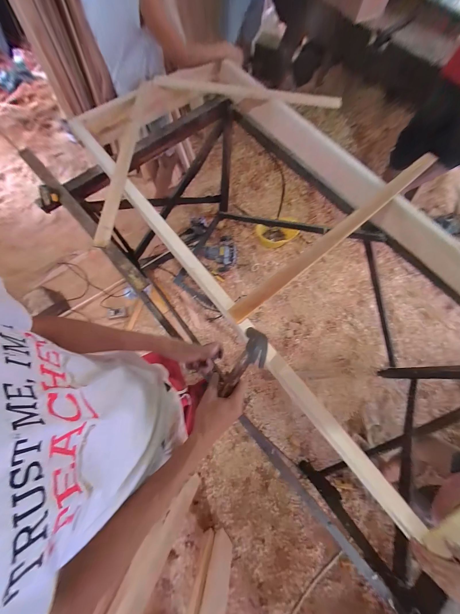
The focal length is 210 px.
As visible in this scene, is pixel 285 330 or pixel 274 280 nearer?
pixel 274 280

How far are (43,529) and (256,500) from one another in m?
1.43

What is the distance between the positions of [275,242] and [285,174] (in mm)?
625

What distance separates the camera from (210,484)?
1.24 meters

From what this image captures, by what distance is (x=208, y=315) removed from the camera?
156.9cm

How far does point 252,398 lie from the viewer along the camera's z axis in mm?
1371

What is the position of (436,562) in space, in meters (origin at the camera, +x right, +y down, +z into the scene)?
(0.447, 0.553, 0.459)

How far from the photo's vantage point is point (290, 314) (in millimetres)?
1554

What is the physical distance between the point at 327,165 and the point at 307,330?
99.1 cm

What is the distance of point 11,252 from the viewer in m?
1.70

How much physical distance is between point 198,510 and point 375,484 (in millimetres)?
1126

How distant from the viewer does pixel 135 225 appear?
157.3 centimetres

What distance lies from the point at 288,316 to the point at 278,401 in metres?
0.58

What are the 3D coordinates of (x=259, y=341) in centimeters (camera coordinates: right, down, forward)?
(5.9, 6.9, 42.1)

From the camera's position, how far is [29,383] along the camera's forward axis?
9.34 inches

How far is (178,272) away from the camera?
5.243 ft

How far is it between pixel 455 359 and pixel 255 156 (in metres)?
2.10

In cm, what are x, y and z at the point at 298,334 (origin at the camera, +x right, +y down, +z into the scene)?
(49.0, 19.5, 150.8)

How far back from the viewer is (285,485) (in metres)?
1.25

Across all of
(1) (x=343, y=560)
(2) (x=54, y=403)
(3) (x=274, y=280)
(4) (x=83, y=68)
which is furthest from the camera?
(4) (x=83, y=68)

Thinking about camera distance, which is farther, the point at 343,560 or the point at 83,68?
the point at 83,68

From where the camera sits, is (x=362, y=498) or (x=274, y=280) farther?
(x=362, y=498)

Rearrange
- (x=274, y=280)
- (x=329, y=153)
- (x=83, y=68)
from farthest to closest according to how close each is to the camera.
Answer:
(x=83, y=68) → (x=329, y=153) → (x=274, y=280)
